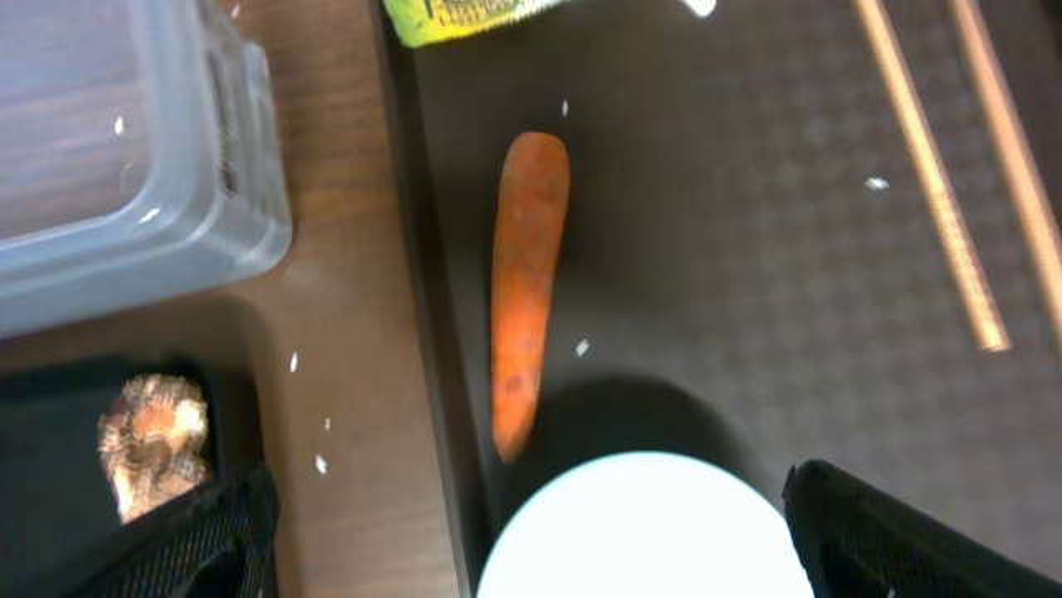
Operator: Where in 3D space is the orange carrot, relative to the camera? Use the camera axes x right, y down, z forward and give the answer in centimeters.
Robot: -0.1, -4.4, 22.1
